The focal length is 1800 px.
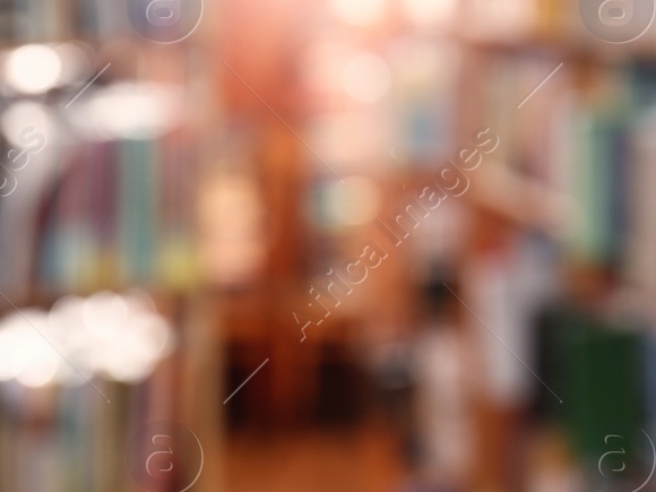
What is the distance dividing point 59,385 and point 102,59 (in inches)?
21.4

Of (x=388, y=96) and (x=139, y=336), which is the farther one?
(x=388, y=96)

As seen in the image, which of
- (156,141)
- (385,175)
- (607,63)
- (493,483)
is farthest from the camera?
(385,175)

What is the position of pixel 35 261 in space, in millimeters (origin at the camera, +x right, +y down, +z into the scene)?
(-478, 26, 2960)

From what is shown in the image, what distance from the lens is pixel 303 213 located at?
6.35 m

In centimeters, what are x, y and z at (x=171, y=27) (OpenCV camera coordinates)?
(-25, -36, 293)

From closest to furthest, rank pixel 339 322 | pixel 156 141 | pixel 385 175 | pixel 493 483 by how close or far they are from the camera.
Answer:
pixel 156 141
pixel 493 483
pixel 385 175
pixel 339 322

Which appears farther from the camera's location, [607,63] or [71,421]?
[607,63]

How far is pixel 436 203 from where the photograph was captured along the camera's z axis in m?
4.79

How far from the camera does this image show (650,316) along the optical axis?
113 inches

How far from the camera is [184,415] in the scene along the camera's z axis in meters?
3.07

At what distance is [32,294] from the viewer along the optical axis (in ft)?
9.72

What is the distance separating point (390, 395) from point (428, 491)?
67 centimetres

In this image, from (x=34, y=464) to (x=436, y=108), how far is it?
6.58 feet

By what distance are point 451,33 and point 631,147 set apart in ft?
4.98

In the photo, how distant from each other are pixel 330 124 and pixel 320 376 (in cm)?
90

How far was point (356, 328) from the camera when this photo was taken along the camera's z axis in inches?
251

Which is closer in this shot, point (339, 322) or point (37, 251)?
point (37, 251)

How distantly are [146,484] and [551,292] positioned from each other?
3.72 feet

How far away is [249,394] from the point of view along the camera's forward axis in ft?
20.8

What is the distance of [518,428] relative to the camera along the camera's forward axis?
4.12 metres

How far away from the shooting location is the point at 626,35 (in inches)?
127

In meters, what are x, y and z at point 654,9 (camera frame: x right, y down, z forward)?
(0.56, -0.41, 3.08)
